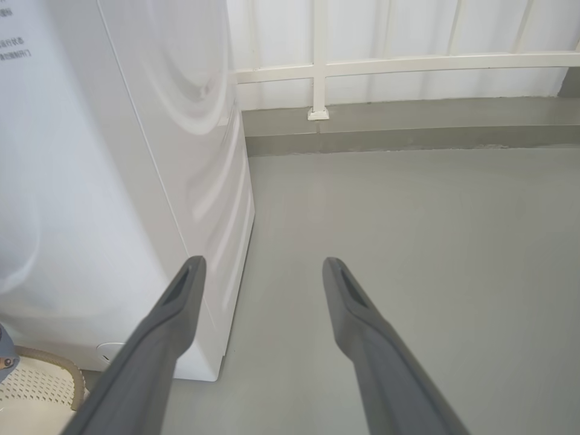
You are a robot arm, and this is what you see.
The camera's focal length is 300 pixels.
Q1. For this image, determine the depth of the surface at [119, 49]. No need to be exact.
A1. 22 centimeters

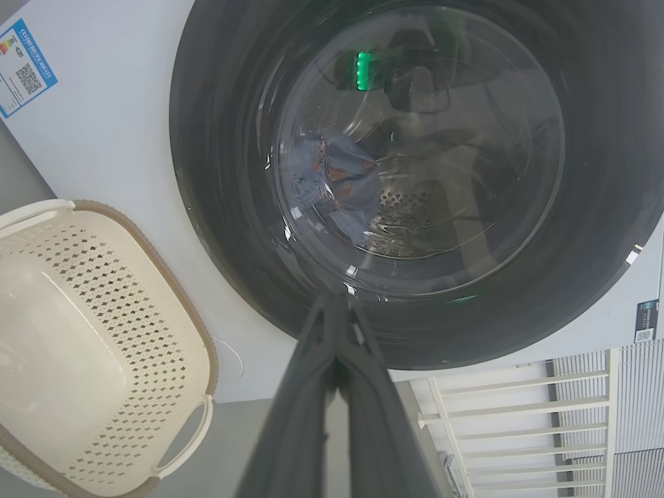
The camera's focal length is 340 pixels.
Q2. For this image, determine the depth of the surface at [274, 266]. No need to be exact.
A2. 43 centimeters

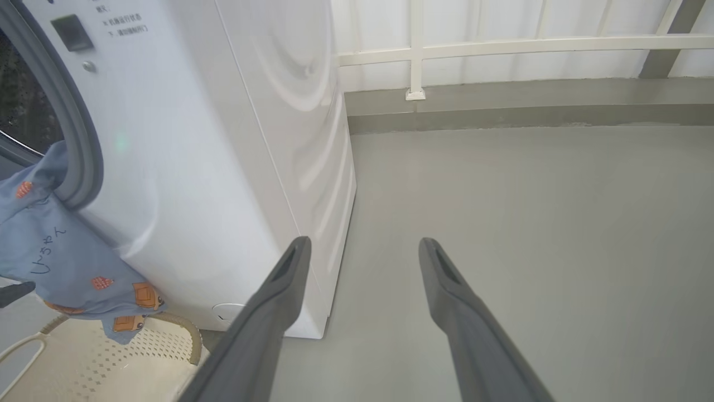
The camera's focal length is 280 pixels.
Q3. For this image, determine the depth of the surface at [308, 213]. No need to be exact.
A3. 41 centimeters

